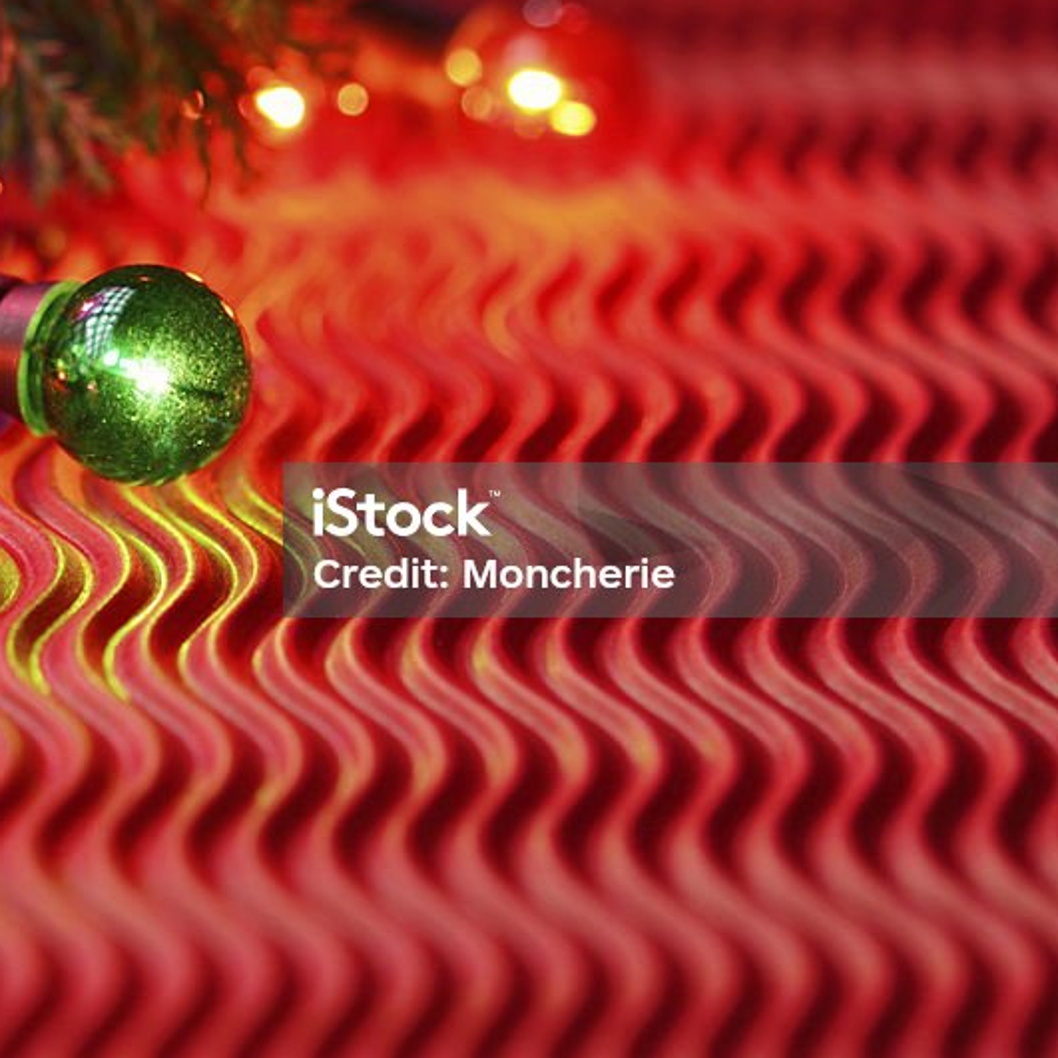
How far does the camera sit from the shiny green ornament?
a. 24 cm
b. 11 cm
a
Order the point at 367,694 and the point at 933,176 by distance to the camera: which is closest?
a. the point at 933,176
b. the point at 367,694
b
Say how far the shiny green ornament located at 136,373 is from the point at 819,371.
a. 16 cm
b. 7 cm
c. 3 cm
b
